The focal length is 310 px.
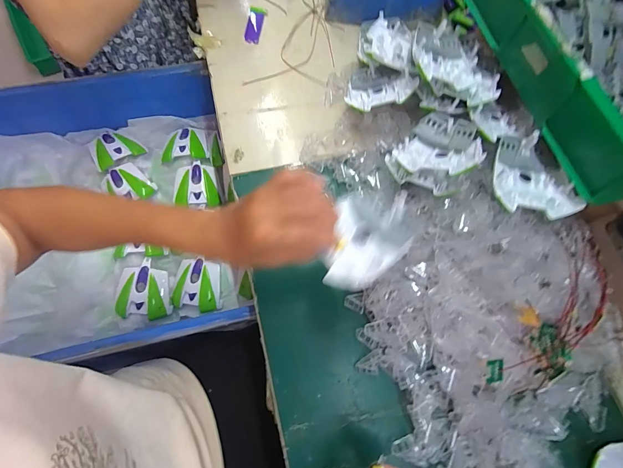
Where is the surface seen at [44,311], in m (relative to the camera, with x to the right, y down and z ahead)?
(-0.454, 0.132, 0.534)

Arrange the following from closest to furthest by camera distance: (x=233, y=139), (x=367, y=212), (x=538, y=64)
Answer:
(x=367, y=212)
(x=538, y=64)
(x=233, y=139)

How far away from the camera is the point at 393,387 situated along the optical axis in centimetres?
37.4

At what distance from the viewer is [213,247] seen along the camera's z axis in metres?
0.294

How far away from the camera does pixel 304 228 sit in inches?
10.53

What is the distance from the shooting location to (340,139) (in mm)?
478

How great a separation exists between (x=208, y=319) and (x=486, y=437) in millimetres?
361

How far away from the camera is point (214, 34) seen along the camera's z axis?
543 mm

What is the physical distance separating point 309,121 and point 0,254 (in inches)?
15.51

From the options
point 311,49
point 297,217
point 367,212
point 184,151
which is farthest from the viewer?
point 184,151

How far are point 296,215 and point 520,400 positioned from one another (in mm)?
336

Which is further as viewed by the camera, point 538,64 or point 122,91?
point 122,91

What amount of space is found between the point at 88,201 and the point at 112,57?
18.62 inches

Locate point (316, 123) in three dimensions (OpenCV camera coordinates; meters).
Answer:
(0.007, -0.170, 0.485)

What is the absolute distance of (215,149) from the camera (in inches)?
26.61

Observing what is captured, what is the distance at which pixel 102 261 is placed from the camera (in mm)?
572

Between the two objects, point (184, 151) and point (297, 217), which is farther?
point (184, 151)

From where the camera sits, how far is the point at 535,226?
37.5 centimetres

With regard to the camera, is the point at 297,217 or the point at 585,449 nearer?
the point at 297,217

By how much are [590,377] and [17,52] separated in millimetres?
2364

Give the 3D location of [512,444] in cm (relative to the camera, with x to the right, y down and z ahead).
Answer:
(21.5, 22.5, 33.6)

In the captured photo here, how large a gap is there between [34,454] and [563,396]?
0.508 metres

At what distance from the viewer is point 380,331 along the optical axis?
0.373 meters
